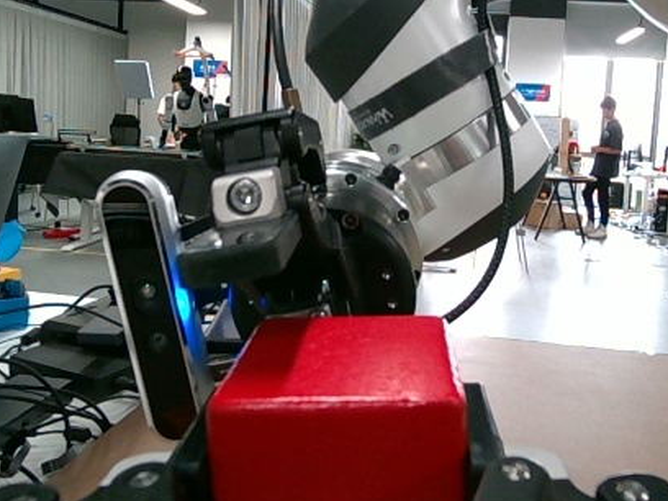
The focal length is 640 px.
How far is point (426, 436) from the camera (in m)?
0.120
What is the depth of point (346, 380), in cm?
13.0
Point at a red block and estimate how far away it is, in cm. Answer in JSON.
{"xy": [339, 436], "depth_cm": 12.0}
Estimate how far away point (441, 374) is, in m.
0.133
